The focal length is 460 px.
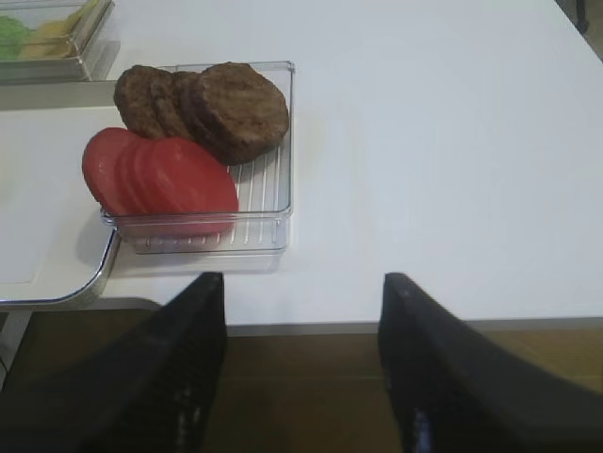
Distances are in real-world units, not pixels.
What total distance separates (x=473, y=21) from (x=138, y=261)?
0.479 meters

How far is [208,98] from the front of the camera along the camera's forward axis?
1.232 feet

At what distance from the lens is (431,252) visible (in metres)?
0.347

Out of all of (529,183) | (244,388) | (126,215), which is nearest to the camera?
(126,215)

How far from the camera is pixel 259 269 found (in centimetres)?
34.3

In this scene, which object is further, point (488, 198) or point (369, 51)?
point (369, 51)

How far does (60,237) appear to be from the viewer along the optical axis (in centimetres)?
36.7

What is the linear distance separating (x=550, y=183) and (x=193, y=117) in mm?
302

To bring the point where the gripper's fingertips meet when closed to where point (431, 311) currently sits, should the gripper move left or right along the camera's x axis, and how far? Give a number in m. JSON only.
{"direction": "right", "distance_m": 0.026}

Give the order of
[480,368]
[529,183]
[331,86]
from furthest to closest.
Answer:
[331,86], [529,183], [480,368]

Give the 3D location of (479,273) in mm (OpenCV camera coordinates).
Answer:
(127, 44, 334)

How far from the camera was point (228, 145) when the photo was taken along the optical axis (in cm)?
38.0

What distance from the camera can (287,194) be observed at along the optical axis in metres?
0.391

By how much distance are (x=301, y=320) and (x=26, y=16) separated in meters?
0.503

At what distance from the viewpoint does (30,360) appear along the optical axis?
1.161 metres

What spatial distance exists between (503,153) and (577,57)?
19.2 cm

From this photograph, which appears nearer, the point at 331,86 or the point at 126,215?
the point at 126,215

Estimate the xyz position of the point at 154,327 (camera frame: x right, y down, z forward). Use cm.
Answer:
(-2.8, 2.2, 8.7)

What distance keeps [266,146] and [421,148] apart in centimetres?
14.3

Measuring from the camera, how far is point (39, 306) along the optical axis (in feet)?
1.019

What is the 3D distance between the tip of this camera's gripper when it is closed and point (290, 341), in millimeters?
240

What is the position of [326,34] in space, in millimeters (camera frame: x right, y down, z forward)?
(27, -216, 561)

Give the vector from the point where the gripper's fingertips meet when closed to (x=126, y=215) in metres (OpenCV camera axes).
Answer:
(-0.121, -0.023, 0.193)

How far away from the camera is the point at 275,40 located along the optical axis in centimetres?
55.7

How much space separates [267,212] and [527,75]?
34.8cm

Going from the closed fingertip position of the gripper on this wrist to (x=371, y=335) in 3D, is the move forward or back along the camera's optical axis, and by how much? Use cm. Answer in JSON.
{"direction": "forward", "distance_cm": 20.8}
